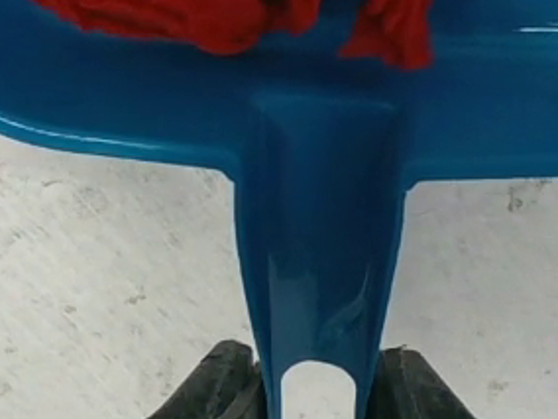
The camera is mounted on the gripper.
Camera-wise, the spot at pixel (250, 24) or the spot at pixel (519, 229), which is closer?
spot at pixel (250, 24)

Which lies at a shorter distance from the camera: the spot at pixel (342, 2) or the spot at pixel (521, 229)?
spot at pixel (342, 2)

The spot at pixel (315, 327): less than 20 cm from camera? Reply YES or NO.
YES.

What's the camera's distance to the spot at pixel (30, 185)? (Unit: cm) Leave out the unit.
17.5

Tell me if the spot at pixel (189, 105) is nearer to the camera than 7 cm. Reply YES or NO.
NO.

